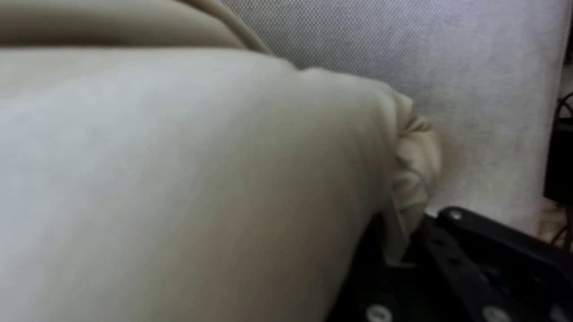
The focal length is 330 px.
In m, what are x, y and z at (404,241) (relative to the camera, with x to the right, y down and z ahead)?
(0.037, 0.026, 0.106)

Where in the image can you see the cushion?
(202, 178)

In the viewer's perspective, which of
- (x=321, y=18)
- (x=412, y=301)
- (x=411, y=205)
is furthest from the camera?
(x=321, y=18)

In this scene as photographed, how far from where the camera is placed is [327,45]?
0.549 feet

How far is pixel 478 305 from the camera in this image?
71mm

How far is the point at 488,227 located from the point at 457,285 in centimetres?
4.6

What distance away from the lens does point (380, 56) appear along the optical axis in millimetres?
170

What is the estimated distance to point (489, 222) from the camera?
115 mm

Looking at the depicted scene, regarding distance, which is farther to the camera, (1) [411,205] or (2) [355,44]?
(2) [355,44]

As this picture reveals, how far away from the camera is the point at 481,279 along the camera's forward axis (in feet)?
0.262

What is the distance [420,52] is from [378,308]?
0.471 feet

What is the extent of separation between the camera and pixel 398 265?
0.320 feet

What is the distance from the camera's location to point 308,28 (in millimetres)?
166

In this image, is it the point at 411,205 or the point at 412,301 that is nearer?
the point at 412,301

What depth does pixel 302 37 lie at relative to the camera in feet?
0.546

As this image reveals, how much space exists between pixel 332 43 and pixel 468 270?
0.405ft

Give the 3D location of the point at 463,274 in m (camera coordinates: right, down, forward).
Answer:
(0.044, 0.028, 0.083)

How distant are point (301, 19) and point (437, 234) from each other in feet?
0.394
